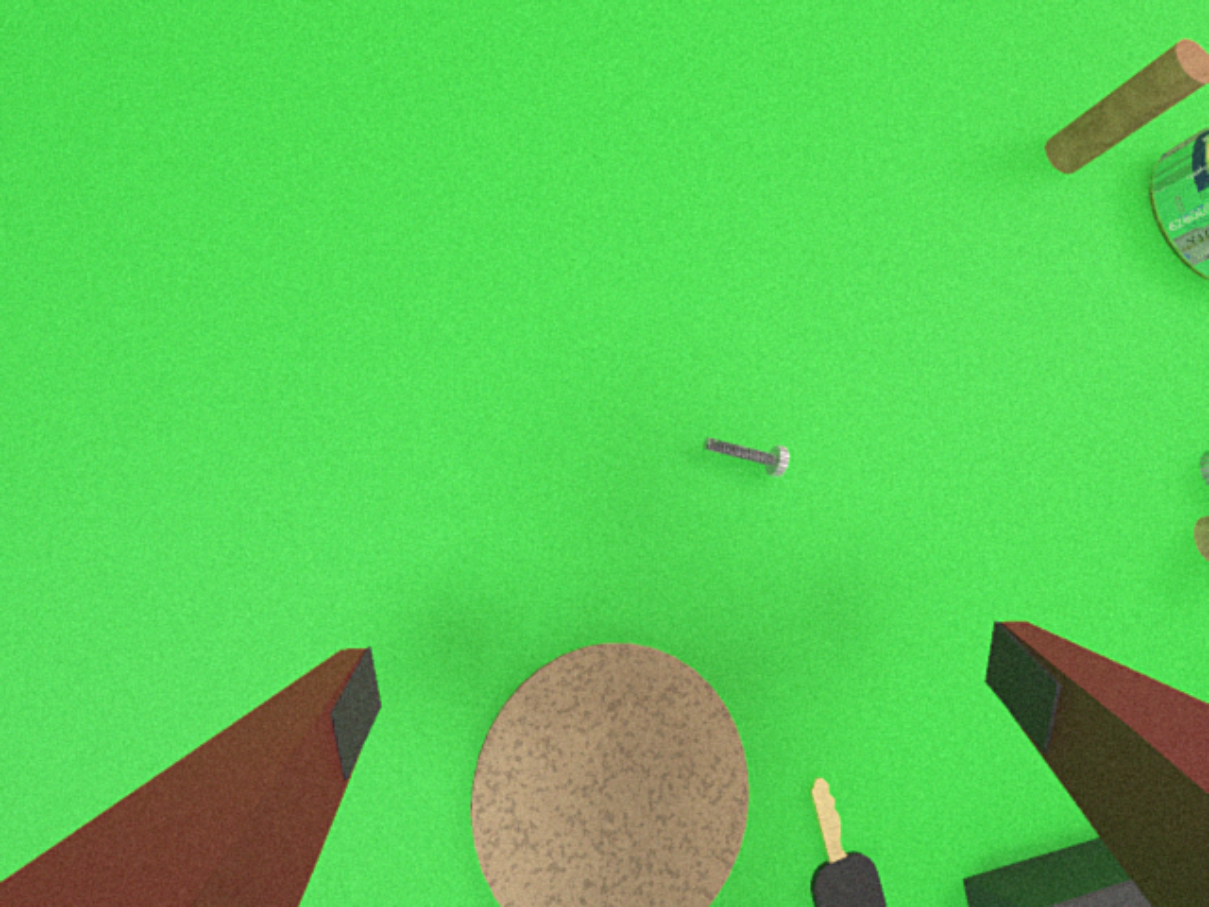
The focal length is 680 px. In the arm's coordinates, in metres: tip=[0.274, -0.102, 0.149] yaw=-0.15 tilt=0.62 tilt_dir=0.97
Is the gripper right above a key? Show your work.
Key: at (841, 868)
Spot straight below the gripper: (554, 644)
Gap right in the picture ≈ 0.097 m
Gap up in the picture ≈ -0.077 m
Picture right, in the arm's axes = (cos(yaw), sin(yaw)) = (cos(-0.15), sin(-0.15)) = (0.989, -0.149)
Picture up, in the arm's axes = (-sin(yaw), cos(yaw)) = (0.149, 0.989)
Move = gap right × picture right + gap up × picture up = 0.097 × (0.989, -0.149) + (-0.077) × (0.149, 0.989) = (0.084, -0.091) m
New position = tip + move = (0.274, -0.102) + (0.084, -0.091) = (0.358, -0.193) m
Length of the move = √(0.084² + (-0.091)²) = 0.124 m
Lined up (within 0.02 m)? 0.124 ≥ 0.02, so no
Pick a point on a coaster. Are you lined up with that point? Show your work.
Coaster: at (611, 785)
Spot straight below the gripper: (554, 644)
Gap right in the picture ≈ 0.017 m
Gap up in the picture ≈ -0.043 m
Picture right, in the arm's axes = (cos(yaw), sin(yaw)) = (cos(-0.15), sin(-0.15)) = (0.989, -0.149)
Picture up, in the arm's axes = (-sin(yaw), cos(yaw)) = (0.149, 0.989)
Move = gap right × picture right + gap up × picture up = 0.017 × (0.989, -0.149) + (-0.043) × (0.149, 0.989) = (0.010, -0.045) m
New position = tip + move = (0.274, -0.102) + (0.010, -0.045) = (0.284, -0.147) m
Length of the move = √(0.010² + (-0.045)²) = 0.046 m
Lined up (within 0.02 m)? 0.046 ≥ 0.02, so no
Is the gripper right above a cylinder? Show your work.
Cylinder: at (1130, 106)
Spot straight below the gripper: (554, 644)
Gap right in the picture ≈ 0.265 m
Gap up in the picture ≈ 0.223 m
Picture right, in the arm's axes = (cos(yaw), sin(yaw)) = (cos(-0.15), sin(-0.15)) = (0.989, -0.149)
Picture up, in the arm's axes = (-sin(yaw), cos(yaw)) = (0.149, 0.989)
Move = gap right × picture right + gap up × picture up = 0.265 × (0.989, -0.149) + 0.223 × (0.149, 0.989) = (0.295, 0.181) m
New position = tip + move = (0.274, -0.102) + (0.295, 0.181) = (0.569, 0.079) m
Length of the move = √(0.295² + 0.181²) = 0.346 m
Lined up (within 0.02 m)? 0.346 ≥ 0.02, so no
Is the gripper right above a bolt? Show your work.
Bolt: at (750, 454)
Spot straight below the gripper: (554, 644)
Gap right in the picture ≈ 0.074 m
Gap up in the picture ≈ 0.064 m
Picture right, in the arm's axes = (cos(yaw), sin(yaw)) = (cos(-0.15), sin(-0.15)) = (0.989, -0.149)
Picture up, in the arm's axes = (-sin(yaw), cos(yaw)) = (0.149, 0.989)
Move = gap right × picture right + gap up × picture up = 0.074 × (0.989, -0.149) + 0.064 × (0.149, 0.989) = (0.083, 0.052) m
New position = tip + move = (0.274, -0.102) + (0.083, 0.052) = (0.357, -0.050) m
Length of the move = √(0.083² + 0.052²) = 0.098 m
Lined up (within 0.02 m)? 0.098 ≥ 0.02, so no
